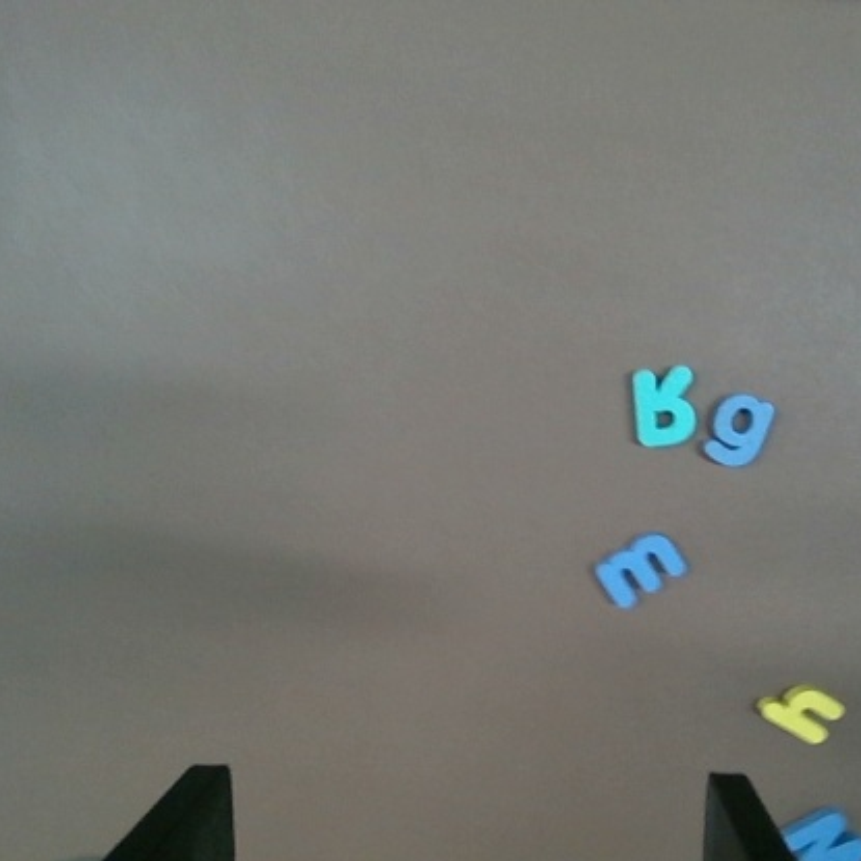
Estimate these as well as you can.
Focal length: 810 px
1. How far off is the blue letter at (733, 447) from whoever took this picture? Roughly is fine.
Close to 37 centimeters.
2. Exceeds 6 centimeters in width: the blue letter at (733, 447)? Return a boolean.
False
